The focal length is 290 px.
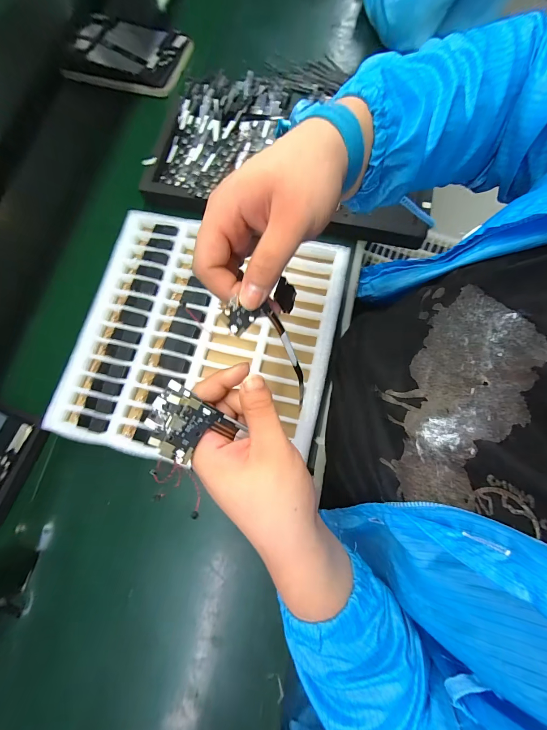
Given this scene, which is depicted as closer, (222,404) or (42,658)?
(222,404)

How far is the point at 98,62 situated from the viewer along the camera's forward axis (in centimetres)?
61.9

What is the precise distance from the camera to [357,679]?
198 mm

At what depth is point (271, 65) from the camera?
1.974 ft

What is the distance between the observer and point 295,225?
17.9 centimetres

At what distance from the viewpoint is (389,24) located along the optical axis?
59.4 cm

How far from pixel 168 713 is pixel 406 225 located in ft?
2.426

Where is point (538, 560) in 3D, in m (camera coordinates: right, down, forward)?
(0.129, 0.096, 0.144)

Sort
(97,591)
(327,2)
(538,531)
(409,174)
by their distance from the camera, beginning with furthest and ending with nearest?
(327,2) > (97,591) > (409,174) > (538,531)

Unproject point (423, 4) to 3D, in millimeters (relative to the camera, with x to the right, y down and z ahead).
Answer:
(290, -700, 592)

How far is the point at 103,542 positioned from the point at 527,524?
1.505 feet

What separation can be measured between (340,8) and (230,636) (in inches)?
48.59

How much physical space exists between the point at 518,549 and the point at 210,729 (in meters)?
0.430

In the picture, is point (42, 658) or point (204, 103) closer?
point (42, 658)

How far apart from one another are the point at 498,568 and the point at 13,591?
1.755ft

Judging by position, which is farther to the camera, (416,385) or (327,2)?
(327,2)

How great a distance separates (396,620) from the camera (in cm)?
23.3

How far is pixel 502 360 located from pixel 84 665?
0.555 m

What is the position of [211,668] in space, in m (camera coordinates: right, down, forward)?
(-0.077, 0.371, 0.348)

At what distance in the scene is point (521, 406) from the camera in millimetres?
183

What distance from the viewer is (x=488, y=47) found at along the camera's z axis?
9.32 inches

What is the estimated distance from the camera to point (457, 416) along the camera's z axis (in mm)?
223

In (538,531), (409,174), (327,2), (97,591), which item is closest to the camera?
(538,531)
